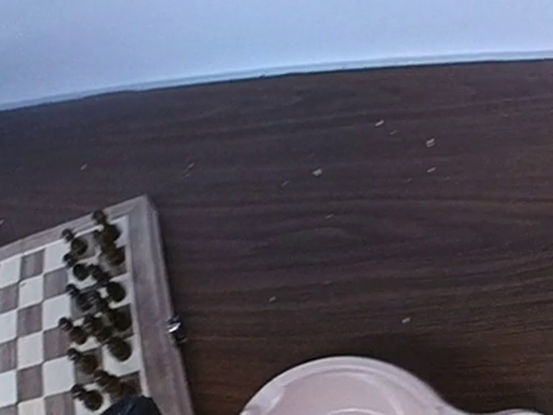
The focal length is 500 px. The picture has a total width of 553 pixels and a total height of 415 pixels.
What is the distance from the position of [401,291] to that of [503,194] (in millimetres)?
130

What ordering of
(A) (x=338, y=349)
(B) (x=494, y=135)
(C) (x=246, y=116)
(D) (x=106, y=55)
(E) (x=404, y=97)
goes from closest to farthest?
(A) (x=338, y=349) → (B) (x=494, y=135) → (E) (x=404, y=97) → (C) (x=246, y=116) → (D) (x=106, y=55)

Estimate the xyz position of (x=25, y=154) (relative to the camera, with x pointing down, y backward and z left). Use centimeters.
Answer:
(-6.2, -61.2, 33.5)

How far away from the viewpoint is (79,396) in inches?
13.08

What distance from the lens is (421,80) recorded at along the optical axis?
52.7 cm

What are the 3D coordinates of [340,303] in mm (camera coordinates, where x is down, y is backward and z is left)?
(75, -385, -48)

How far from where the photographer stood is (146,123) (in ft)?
1.929

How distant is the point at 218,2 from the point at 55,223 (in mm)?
311

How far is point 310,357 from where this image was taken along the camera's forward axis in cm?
36.3

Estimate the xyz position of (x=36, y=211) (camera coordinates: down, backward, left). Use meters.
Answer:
(0.009, -0.537, 0.277)

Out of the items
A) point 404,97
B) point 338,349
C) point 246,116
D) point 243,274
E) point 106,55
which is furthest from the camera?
point 106,55

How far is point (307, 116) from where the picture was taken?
52.9 centimetres

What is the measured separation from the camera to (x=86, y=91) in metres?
0.678

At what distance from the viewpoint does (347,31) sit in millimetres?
562

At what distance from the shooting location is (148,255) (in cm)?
42.7

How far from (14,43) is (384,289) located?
61.2cm

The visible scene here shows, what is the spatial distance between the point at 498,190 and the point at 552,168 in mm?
61

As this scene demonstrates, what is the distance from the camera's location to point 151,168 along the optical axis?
0.535m

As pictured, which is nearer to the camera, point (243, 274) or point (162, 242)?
point (243, 274)

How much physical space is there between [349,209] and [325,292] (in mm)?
84

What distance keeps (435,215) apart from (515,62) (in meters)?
0.242

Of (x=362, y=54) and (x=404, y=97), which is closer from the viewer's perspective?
(x=404, y=97)

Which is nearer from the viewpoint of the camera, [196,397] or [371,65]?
[196,397]
